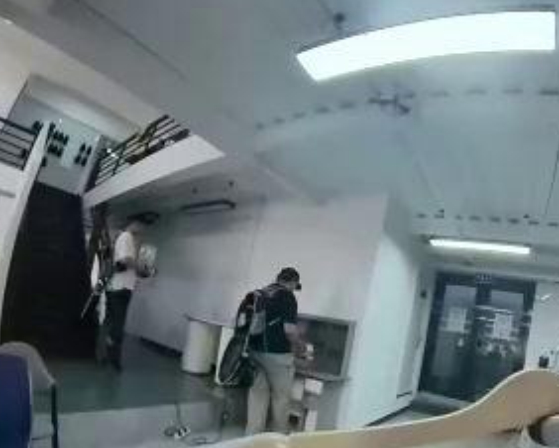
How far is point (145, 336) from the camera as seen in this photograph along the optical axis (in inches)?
231.56

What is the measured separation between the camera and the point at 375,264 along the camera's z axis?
315.9cm

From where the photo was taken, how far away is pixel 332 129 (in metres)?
2.486

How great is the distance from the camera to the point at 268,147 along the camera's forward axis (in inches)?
117.54

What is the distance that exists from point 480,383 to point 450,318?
122.8 centimetres

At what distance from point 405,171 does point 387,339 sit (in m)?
2.026

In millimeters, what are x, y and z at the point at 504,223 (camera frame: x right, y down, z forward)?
(2567, -180, 2933)

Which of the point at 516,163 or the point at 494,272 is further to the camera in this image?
the point at 494,272

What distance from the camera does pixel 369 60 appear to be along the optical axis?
1.439m

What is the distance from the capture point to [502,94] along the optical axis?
5.351 feet

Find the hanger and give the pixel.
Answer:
(433,423)

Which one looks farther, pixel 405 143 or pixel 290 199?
pixel 290 199

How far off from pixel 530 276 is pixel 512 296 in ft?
1.464

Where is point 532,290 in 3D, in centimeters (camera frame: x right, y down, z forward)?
(377.8, 79.7, 340.7)

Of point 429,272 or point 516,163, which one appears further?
point 429,272

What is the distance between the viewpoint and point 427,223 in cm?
361.2

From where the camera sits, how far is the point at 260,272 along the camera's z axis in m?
4.212

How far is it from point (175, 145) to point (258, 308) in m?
2.585
